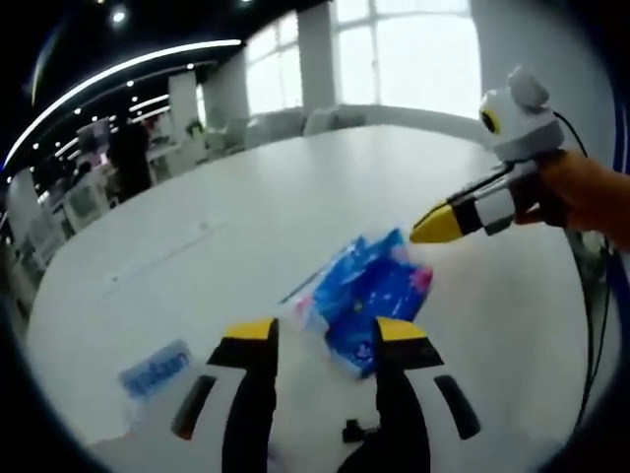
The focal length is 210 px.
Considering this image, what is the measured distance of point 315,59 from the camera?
213.8 centimetres

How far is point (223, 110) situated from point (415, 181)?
569.0 cm

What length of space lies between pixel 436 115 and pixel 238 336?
7.517 ft

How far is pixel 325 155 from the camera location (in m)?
0.659

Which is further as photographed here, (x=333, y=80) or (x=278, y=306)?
(x=333, y=80)

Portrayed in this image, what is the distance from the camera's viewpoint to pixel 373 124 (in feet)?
7.132

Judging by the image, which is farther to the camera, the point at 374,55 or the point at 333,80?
the point at 333,80

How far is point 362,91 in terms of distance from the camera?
2052mm

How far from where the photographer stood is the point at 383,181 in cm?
43.3

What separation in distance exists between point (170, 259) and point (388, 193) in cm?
39.3

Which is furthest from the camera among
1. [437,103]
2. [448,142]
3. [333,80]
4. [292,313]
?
[333,80]

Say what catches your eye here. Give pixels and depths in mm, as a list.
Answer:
- white table [246,217]: 337 mm
- blue plastic packet [369,297]: 174 mm

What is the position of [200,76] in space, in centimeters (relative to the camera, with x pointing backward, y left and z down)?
(-375.1, 334.4, -422.2)

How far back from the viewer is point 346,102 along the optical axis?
89.76 inches

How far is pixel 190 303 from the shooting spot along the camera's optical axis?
0.188 m

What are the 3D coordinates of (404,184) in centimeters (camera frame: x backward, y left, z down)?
(-41.8, -17.4, -10.0)

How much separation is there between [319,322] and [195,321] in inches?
5.35

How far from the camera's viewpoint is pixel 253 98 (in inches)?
134.41
